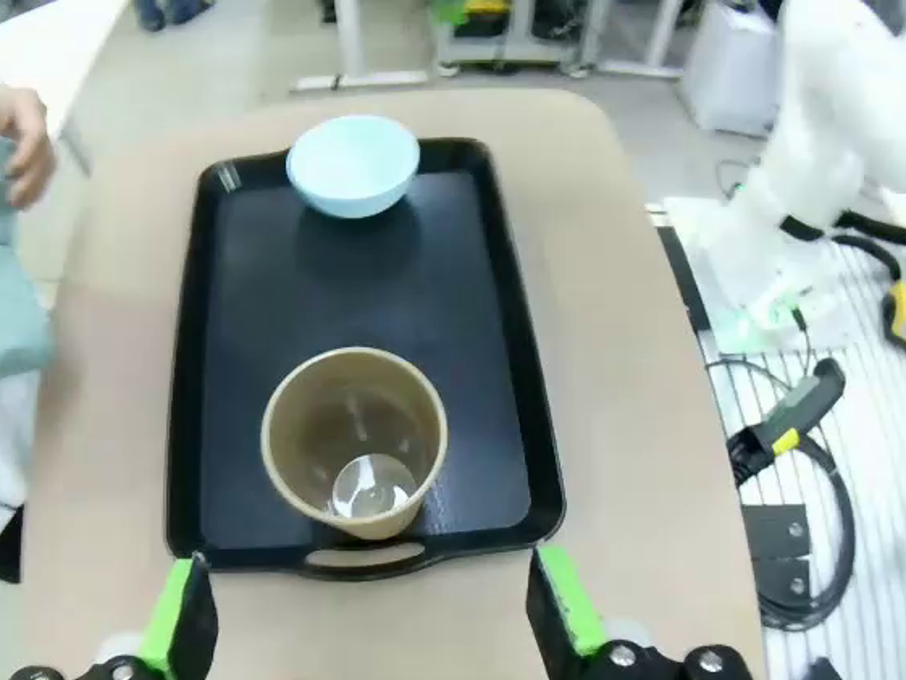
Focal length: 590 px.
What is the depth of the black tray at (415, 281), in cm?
46.7
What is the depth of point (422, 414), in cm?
31.1
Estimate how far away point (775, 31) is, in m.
1.382
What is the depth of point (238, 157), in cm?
56.9
